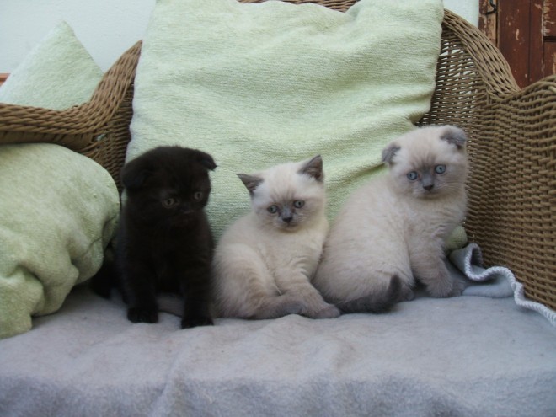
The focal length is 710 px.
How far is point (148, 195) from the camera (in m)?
0.625
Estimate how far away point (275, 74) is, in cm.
76.5
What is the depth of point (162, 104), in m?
0.746
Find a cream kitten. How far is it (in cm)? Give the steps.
Location: (398, 225)
Edge pixels: (346, 311), (457, 129)
Size in the image = √((457 − 346)² + (311 − 129)²) = 213 px
Physical size ≈ 20.5 cm
Depth = focal length × physical size / size in the image = 710 × 20.5 / 213 = 68.3 cm
